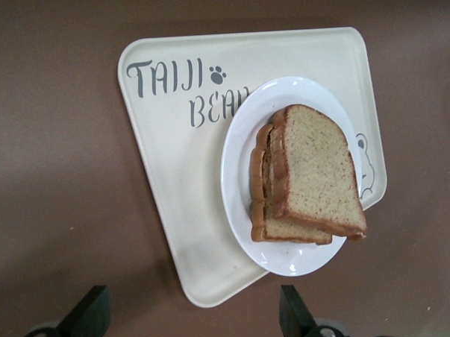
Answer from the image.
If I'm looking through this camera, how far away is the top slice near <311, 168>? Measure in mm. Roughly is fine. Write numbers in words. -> Two hundred eighty-nine millimetres
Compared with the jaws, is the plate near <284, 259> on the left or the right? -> Right
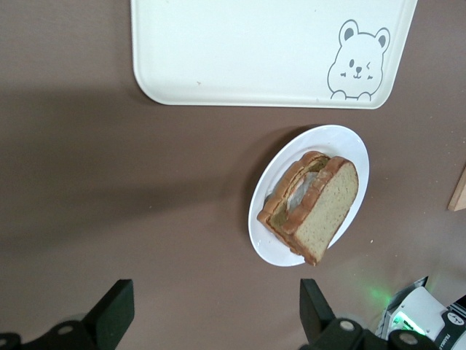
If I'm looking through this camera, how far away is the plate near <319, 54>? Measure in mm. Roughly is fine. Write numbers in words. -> Three hundred fifty millimetres
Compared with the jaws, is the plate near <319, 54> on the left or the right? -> Right
